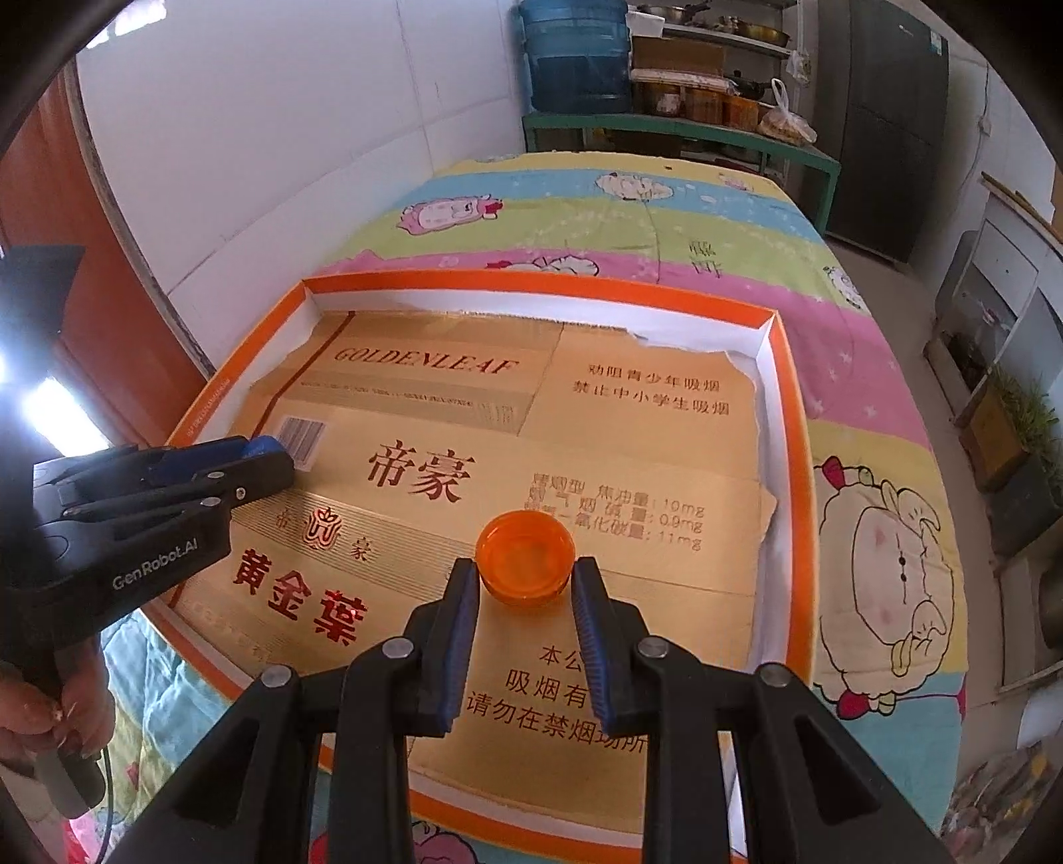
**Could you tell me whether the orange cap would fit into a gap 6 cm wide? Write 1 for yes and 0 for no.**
1

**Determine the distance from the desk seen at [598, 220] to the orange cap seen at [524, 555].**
Roughly 30.8 cm

